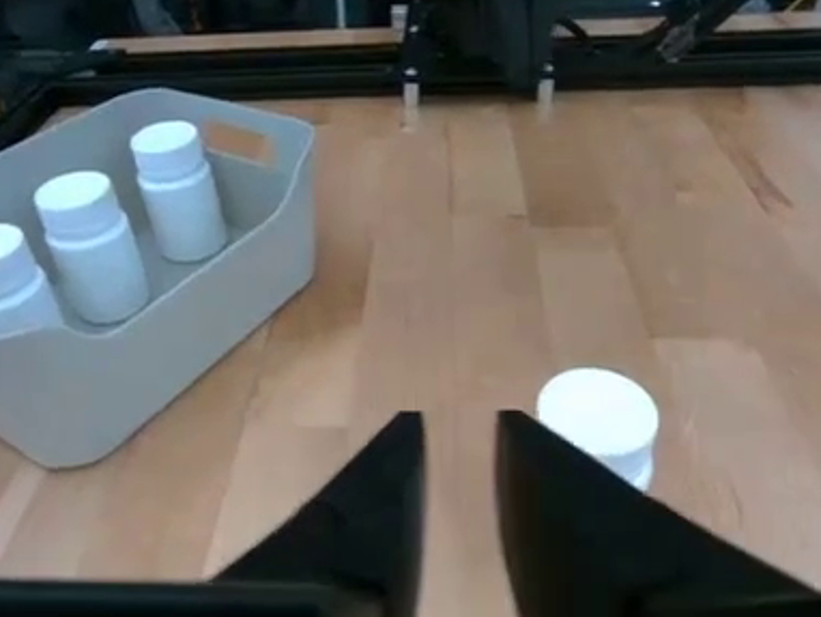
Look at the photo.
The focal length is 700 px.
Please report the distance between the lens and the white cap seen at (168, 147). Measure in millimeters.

about 358 millimeters

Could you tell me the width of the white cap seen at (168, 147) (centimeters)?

about 3.4 centimeters

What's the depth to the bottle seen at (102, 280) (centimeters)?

about 34.6 centimeters

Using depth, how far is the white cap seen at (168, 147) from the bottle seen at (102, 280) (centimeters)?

about 7.6 centimeters

